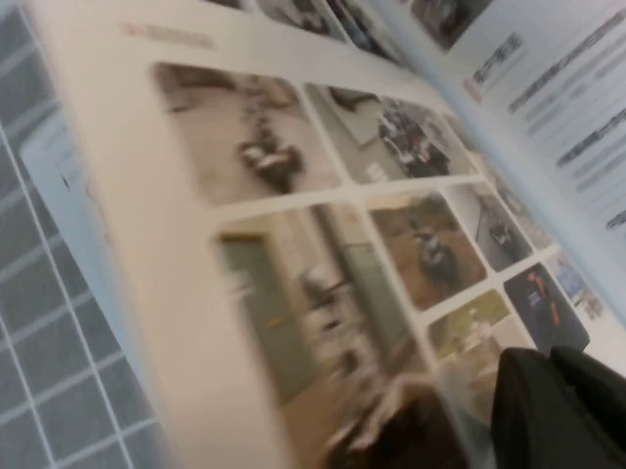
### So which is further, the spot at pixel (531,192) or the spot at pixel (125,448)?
the spot at pixel (125,448)

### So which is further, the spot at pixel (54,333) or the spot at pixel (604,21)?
the spot at pixel (54,333)

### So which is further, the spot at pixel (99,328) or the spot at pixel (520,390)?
the spot at pixel (99,328)

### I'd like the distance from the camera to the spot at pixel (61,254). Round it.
35 cm

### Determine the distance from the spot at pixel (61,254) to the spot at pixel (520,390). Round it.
31 cm

